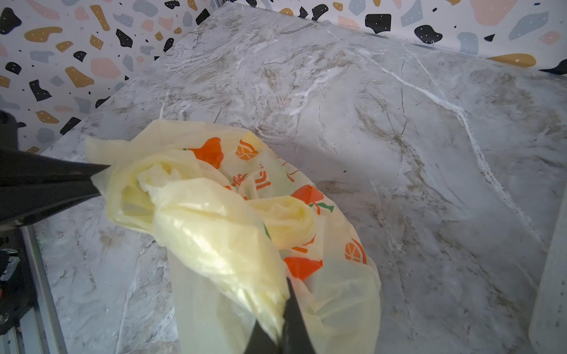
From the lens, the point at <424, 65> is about 346 mm away.
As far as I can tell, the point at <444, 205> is 243 mm from the camera.
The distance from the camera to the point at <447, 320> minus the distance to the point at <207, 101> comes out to -235 mm.
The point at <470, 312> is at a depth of 195 mm.
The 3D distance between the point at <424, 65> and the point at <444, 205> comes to 244 mm.
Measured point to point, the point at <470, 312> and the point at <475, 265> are 44 mm apart.
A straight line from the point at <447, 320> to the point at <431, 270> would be 43 mm long.
